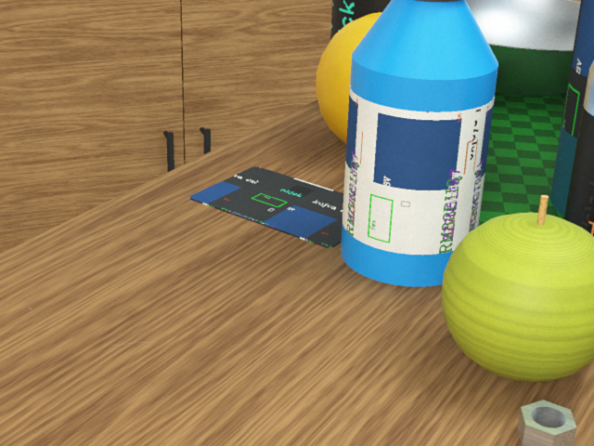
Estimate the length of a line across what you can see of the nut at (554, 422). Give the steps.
True span ≈ 1.7 cm
Endpoints: (519, 422), (574, 422)
Span in pixels = 574 − 519 = 55 px
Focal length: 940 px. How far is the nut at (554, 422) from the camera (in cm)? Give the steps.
Distance from the camera = focal length × true span ÷ span in pixels = 940 × 1.7 ÷ 55 = 29.1 cm
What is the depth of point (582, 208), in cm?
35.7
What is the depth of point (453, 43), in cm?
35.6
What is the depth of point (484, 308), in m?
0.309
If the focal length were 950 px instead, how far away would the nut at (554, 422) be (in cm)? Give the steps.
Distance from the camera = focal length × true span ÷ span in pixels = 950 × 1.7 ÷ 55 = 29.4 cm
